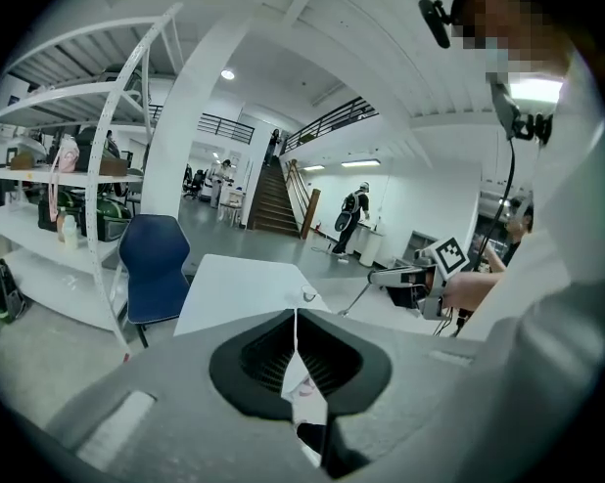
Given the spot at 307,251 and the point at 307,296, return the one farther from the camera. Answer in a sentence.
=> I'd go with the spot at 307,251.
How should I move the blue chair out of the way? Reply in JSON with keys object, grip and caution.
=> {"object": "blue chair", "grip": "hold the top of the backrest firmly", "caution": "lift it slightly and keep it clear of the shelving next to it"}
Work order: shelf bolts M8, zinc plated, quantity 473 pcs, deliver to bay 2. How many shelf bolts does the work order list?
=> The work order lists 473 pcs of shelf bolts.
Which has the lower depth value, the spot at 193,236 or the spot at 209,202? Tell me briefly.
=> Closer: the spot at 193,236
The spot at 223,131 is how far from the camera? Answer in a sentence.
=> The spot at 223,131 sits about 480cm away.
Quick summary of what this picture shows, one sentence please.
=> A fisheye wrist-camera view of a bright indoor workspace with white shelving on the left, a blue chair, a staircase at the back, a few people, and a dark gripper part in the foreground.
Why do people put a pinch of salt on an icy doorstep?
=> Salt lowers the freezing point of water, so the ice melts and the step gets less slippery.
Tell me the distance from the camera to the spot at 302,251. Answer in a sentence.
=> I'd say 282cm.
